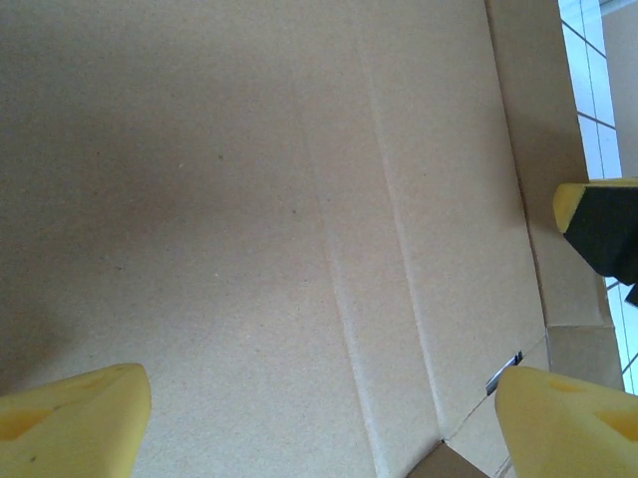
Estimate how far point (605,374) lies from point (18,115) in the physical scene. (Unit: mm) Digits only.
387
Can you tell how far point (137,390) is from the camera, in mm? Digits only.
87
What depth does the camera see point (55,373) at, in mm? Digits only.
103
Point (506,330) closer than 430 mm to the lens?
yes
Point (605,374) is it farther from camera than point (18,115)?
yes
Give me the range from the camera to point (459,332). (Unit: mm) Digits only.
228
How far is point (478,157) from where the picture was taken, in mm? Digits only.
261
